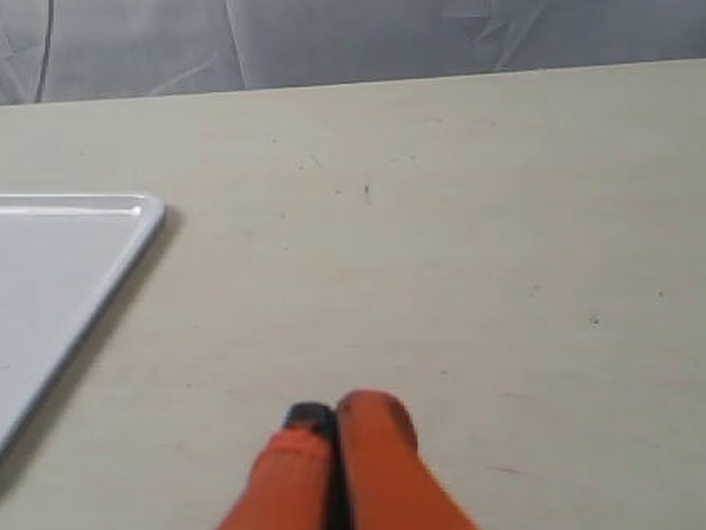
nearest to cam (the point at 312,394|the point at 513,54) = point at 312,394
the point at 262,61 distance from viewpoint (cm) = 84
estimated depth of the point at 49,446 (cm) = 38
the point at 52,426 camera depth (cm) = 39
the point at 316,131 camera distance (cm) = 61
the point at 51,135 range from camera (cm) = 66
range the point at 262,61 to the point at 52,426 (cm) = 53
